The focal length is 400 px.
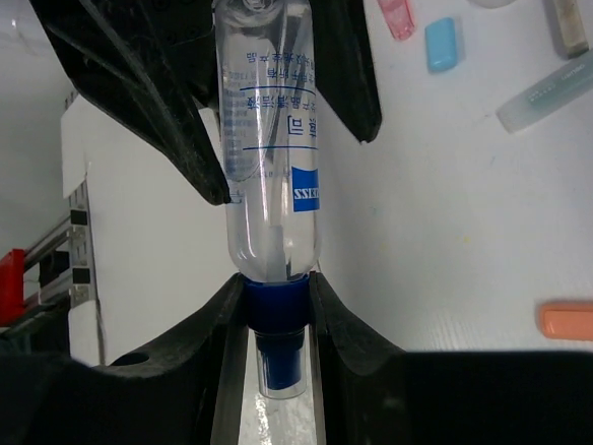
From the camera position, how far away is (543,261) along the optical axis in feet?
0.91

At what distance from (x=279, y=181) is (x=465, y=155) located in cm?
24.2

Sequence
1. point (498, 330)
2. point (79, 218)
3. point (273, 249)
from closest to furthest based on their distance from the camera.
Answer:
point (273, 249), point (498, 330), point (79, 218)

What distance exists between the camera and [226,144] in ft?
0.42

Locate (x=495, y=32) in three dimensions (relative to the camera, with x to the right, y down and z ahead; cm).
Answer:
(15.6, -15.0, 31.5)

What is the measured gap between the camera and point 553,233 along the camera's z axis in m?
0.27

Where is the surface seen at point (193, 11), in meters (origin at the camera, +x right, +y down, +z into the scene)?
(-0.040, -0.082, 0.156)

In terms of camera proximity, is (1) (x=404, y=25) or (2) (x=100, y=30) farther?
(1) (x=404, y=25)

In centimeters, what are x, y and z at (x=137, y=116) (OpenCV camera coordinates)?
(-5.8, -3.9, 14.7)

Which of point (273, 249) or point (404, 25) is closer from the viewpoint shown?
point (273, 249)

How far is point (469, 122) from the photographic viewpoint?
320 millimetres

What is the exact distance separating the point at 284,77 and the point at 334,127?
0.962 ft

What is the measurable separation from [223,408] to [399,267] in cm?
27.8

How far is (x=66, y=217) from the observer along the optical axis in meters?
0.76

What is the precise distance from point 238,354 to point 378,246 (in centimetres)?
26.6

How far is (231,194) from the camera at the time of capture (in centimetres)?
12.9

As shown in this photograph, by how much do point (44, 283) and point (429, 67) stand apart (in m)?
0.82

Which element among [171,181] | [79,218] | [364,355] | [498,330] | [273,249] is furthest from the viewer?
[79,218]

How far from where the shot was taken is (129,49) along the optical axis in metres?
0.11

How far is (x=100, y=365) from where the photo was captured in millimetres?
665

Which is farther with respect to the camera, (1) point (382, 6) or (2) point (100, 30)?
(1) point (382, 6)

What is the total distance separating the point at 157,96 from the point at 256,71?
0.099 feet

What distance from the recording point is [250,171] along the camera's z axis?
4.95 inches
